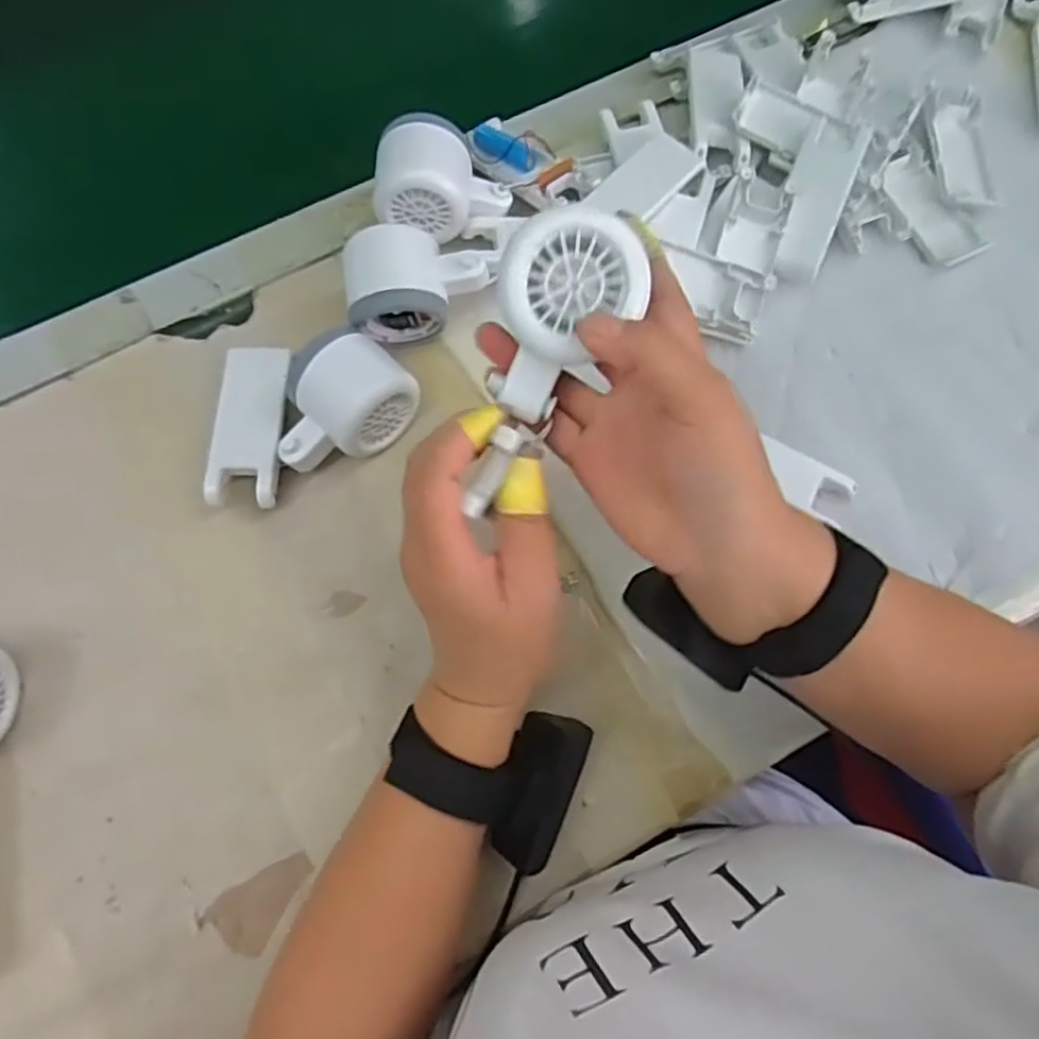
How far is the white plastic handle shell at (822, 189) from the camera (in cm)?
45.7
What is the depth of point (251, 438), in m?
0.422
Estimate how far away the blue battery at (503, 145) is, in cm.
48.0
